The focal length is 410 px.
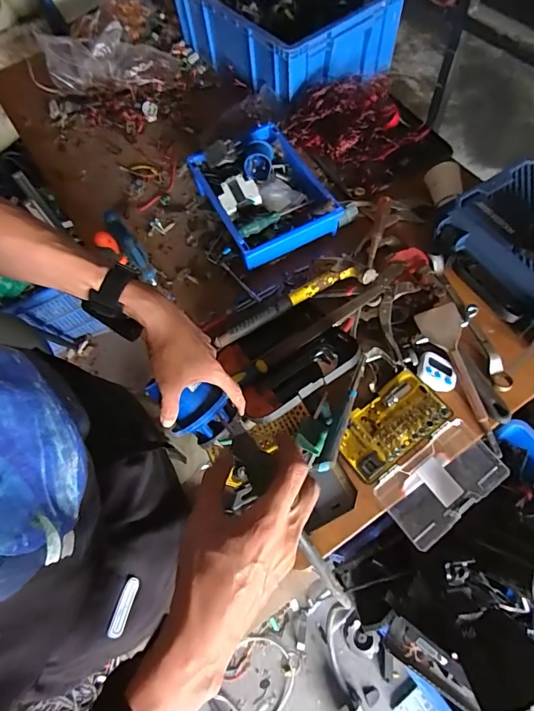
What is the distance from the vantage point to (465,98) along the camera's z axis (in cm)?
118.6

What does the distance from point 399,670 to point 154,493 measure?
1.112 m

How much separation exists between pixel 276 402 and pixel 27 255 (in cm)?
39.6

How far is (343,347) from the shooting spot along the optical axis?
27.61 inches

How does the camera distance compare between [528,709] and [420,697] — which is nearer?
[528,709]

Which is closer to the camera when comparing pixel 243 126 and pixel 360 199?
pixel 360 199

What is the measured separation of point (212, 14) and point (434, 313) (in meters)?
0.887

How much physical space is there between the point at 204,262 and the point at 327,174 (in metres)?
0.346

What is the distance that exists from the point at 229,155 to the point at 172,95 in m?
0.420

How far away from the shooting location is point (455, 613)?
30.44 inches

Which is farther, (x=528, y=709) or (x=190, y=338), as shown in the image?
(x=528, y=709)

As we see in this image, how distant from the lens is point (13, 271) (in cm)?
41.2

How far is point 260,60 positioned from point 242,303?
0.592 meters

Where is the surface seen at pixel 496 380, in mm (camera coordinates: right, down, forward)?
(396, 44, 706)

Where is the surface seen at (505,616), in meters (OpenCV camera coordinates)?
(0.450, 0.492, 0.771)

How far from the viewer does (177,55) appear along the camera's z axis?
1137 mm

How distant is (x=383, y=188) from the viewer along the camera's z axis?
0.918 m

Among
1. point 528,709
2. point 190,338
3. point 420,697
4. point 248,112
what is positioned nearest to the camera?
point 190,338

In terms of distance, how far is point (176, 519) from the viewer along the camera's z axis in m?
0.479

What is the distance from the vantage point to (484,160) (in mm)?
1253

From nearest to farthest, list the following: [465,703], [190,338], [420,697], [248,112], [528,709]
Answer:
[190,338] < [528,709] < [465,703] < [248,112] < [420,697]

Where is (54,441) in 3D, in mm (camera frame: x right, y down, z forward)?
(-157, 63, 302)

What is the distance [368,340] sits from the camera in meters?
0.735
